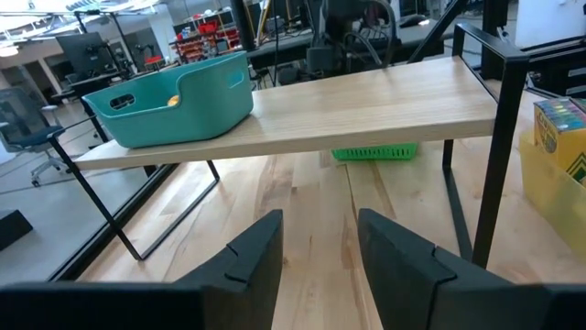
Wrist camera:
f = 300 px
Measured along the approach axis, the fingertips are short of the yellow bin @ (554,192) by 140 mm.
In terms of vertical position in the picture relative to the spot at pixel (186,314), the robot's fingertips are further up.
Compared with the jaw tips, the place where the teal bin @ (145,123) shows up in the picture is higher.
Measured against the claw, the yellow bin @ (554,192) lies right.
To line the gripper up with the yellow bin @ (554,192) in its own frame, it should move 217 mm right and 53 mm down.
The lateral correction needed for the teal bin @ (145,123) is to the left.
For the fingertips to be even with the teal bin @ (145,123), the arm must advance 176 mm.
